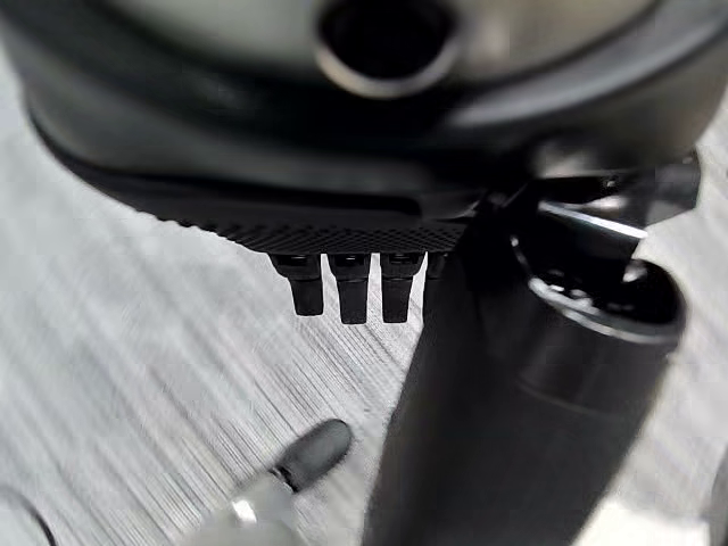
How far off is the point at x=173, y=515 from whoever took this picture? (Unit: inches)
Its depth is about 22.2 inches.
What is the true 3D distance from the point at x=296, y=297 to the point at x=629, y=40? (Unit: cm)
That's roughly 16.2 centimeters.
